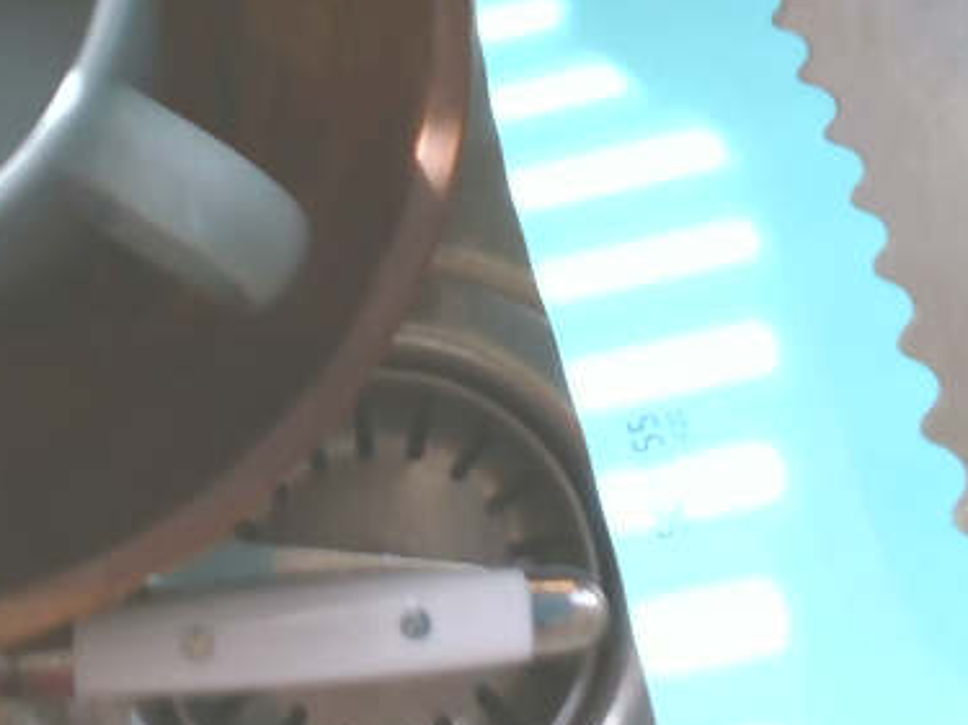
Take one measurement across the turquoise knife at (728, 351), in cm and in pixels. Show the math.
True span ≈ 6.2 cm
Opposite edges: (568, 386), (906, 313)
Span in the image = sqrt((906 - 568)^2 + (386 - 313)^2) = 346 px
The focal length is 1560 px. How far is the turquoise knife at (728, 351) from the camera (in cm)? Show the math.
Distance from the camera = focal length * true span / span in the image = 1560 * 6.2 / 346 = 28.0 cm
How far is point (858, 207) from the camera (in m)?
0.284
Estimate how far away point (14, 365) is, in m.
0.255
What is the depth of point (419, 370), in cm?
28.6
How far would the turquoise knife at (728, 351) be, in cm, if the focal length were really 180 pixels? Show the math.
Distance from the camera = focal length * true span / span in the image = 180 * 6.2 / 346 = 3.2 cm
